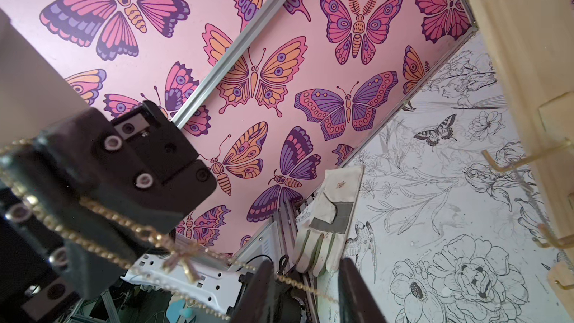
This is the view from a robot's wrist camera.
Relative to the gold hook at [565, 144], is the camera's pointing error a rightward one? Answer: No
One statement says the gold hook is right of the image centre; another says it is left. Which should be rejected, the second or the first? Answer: The second
